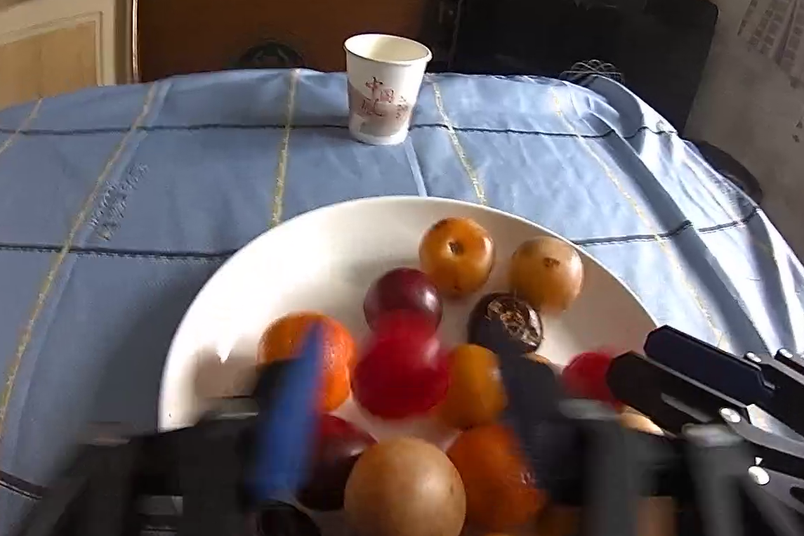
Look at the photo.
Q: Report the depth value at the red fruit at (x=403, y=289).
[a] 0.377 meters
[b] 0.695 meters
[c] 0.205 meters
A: [c]
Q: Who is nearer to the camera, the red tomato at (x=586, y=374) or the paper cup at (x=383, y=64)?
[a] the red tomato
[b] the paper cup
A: [a]
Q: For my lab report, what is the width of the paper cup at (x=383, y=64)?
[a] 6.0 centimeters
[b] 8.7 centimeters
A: [a]
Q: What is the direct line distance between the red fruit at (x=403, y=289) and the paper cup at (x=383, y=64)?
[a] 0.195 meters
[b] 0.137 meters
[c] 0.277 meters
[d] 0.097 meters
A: [a]
